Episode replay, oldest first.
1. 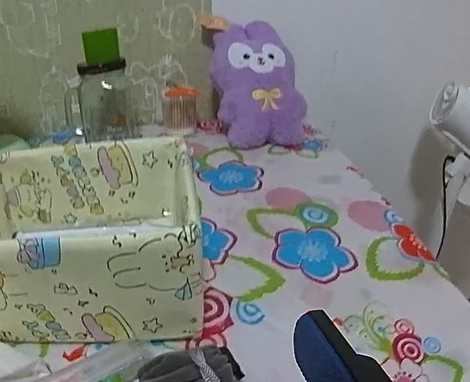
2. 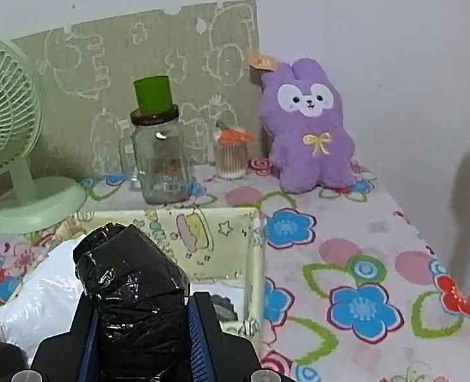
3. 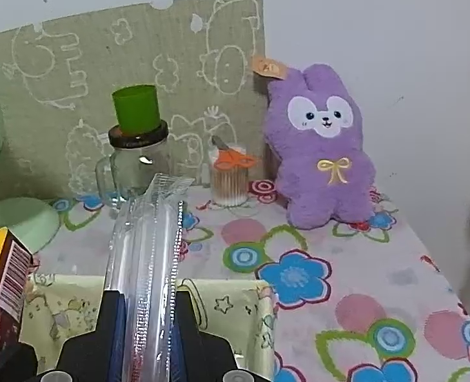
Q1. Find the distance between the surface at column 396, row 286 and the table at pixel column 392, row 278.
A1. About 1.3 cm, straight-line.

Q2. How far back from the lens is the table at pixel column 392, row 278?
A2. About 41.5 cm from the camera.

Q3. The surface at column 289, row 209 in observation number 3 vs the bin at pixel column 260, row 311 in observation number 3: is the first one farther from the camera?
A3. yes

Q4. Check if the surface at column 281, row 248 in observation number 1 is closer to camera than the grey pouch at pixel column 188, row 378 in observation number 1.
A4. no

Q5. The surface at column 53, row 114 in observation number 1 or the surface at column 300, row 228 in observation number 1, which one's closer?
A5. That's the surface at column 300, row 228 in observation number 1.

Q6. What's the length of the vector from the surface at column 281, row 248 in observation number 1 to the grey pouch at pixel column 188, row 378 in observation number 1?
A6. Roughly 18.6 cm in a straight line.

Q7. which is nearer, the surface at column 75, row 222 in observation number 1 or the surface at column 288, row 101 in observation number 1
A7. the surface at column 75, row 222 in observation number 1

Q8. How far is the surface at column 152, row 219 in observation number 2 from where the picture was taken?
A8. I'd estimate 38.5 cm.

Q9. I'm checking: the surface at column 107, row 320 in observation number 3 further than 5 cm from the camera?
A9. yes

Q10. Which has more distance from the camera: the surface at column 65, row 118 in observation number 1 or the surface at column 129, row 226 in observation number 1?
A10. The surface at column 65, row 118 in observation number 1 is the farther one.

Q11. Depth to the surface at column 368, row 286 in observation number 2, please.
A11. I'd say 41.2 cm.

